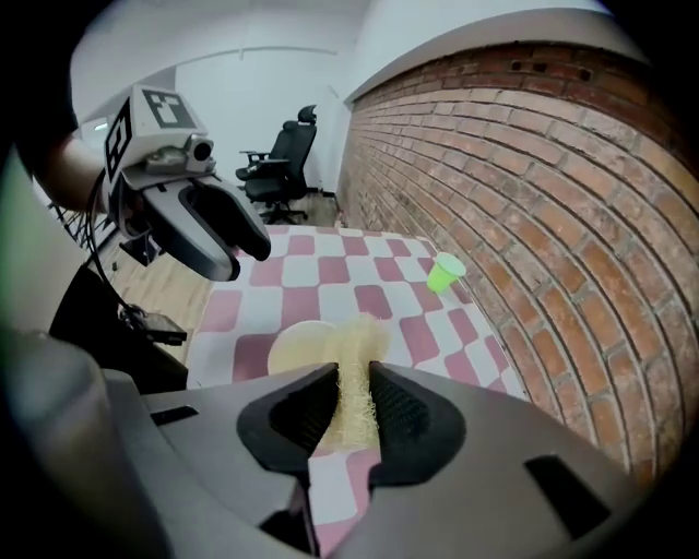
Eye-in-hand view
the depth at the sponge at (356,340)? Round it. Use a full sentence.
The sponge at (356,340) lies at roughly 12 cm from the camera.

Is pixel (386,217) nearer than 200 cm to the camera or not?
yes

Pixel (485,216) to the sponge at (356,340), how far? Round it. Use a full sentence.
From pixel (485,216) to the sponge at (356,340) it is 47 cm.

